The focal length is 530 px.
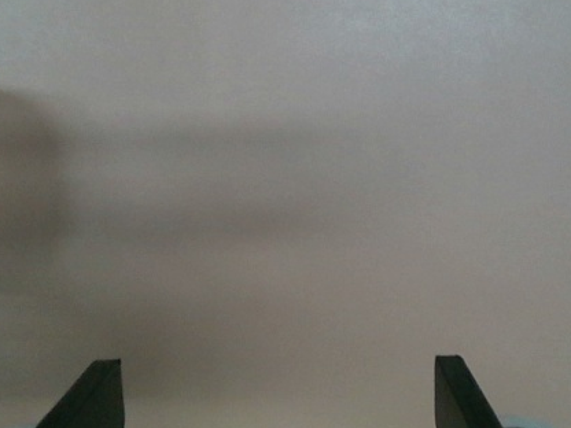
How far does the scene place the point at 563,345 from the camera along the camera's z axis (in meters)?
0.642

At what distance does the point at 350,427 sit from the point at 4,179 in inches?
20.77

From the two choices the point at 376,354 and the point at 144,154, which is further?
the point at 376,354

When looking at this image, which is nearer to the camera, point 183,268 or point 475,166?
point 475,166

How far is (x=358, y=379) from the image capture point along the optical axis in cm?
68.0

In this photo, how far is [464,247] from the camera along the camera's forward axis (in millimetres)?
619

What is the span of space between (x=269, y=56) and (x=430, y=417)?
1.608ft

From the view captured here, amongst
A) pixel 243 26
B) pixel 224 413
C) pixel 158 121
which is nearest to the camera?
pixel 243 26

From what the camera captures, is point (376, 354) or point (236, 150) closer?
point (236, 150)

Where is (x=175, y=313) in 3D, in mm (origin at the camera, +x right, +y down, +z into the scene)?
(-136, 122, 676)

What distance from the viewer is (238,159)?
24.18 inches

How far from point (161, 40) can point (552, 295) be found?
544 millimetres

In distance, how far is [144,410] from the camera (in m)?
0.720

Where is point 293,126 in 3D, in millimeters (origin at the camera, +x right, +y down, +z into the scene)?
(9, -99, 598)

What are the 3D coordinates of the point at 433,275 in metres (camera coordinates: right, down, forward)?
(0.176, 0.072, 0.632)

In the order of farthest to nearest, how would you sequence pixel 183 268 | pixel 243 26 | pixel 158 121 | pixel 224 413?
pixel 224 413
pixel 183 268
pixel 158 121
pixel 243 26

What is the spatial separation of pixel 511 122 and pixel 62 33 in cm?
51.2

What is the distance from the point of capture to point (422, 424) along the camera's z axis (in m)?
0.690

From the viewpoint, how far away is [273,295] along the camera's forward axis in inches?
25.89

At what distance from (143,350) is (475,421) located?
2.056ft

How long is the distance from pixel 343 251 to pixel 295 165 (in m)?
0.118

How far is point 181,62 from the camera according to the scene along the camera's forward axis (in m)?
0.589

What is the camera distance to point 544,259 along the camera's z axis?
2.015 ft
